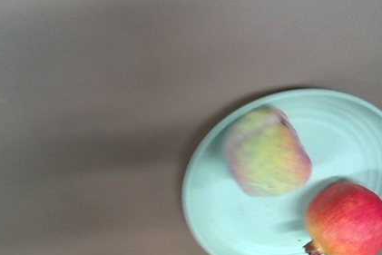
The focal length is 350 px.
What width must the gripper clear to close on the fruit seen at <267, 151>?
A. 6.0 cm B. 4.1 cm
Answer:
A. 6.0 cm
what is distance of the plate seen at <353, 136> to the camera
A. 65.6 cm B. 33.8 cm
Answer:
B. 33.8 cm
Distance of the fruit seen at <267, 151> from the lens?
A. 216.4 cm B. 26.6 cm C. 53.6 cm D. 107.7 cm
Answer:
B. 26.6 cm
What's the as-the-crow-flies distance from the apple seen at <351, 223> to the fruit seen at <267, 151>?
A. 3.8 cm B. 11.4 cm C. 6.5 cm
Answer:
B. 11.4 cm
